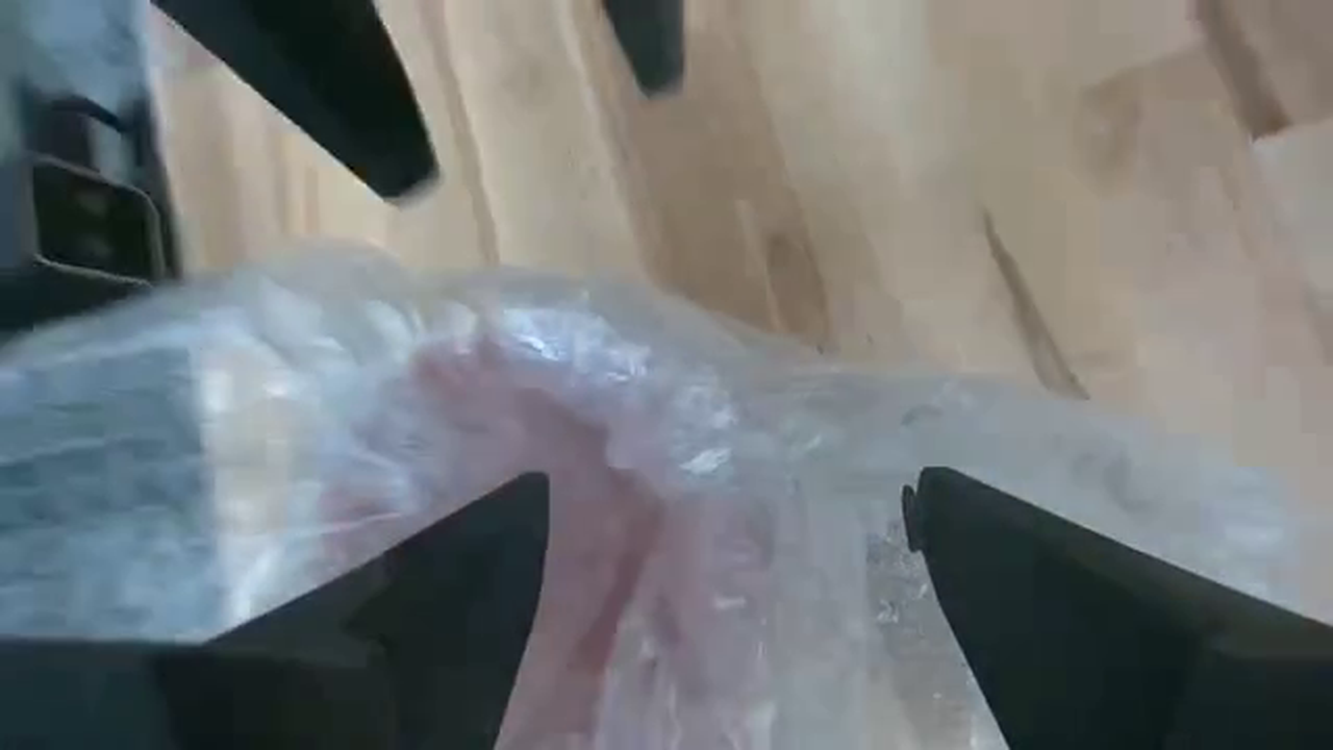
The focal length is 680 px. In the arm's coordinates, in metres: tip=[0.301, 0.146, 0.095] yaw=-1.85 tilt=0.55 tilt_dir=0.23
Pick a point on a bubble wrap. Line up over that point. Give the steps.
Bubble wrap: pixel (746, 467)
Spot straight below the gripper: (798, 474)
Error right in the picture ~ -0.015 m
Error up in the picture ~ 0.002 m
Picture right, in the arm's axes = (cos(yaw), sin(yaw)) = (cos(-1.85), sin(-1.85)) = (-0.276, -0.961)
Picture up, in the arm's axes = (-sin(yaw), cos(yaw)) = (0.961, -0.276)
Move = error right * picture right + error up * picture up = -0.015 * (-0.276, -0.961) + 0.002 * (0.961, -0.276) = (0.006, 0.014) m
New position = tip + move = (0.301, 0.146) + (0.006, 0.014) = (0.307, 0.160) m
Distance to move = sqrt(0.006**2 + 0.014**2) = 0.015 m
Lined up to begin with (within 0.02 m)? 0.015 < 0.02, so yes
